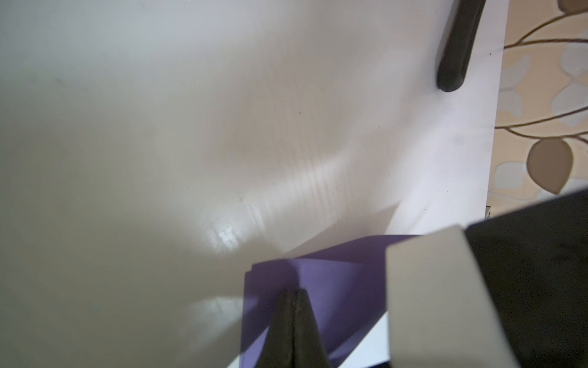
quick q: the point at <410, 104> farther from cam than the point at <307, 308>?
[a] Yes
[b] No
a
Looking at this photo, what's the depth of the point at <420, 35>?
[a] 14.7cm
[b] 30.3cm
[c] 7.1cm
a
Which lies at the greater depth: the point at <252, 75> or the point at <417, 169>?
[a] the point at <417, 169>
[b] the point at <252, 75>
a
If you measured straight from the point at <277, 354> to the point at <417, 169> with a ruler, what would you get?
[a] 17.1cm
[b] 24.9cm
a
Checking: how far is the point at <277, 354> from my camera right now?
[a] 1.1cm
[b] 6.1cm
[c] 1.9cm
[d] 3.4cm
b
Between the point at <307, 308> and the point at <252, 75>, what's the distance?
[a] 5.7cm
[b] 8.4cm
b
